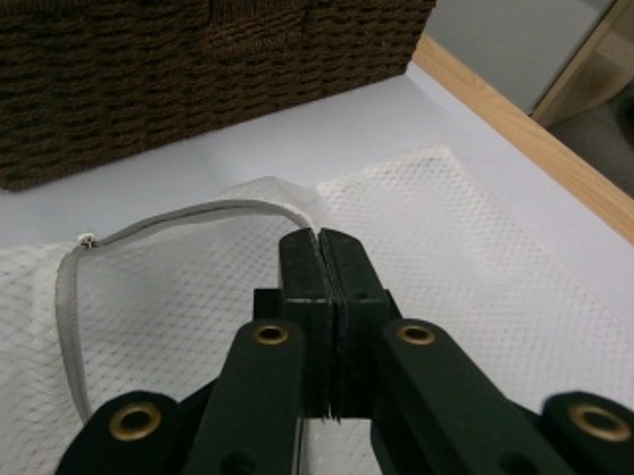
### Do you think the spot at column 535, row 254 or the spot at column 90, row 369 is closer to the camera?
The spot at column 90, row 369

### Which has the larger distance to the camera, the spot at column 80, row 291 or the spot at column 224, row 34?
The spot at column 224, row 34

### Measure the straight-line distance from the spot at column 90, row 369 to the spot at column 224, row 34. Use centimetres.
~21.9 centimetres

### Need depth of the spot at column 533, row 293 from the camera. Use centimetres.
~30.7 centimetres

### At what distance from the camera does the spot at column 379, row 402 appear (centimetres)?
~7.6 centimetres

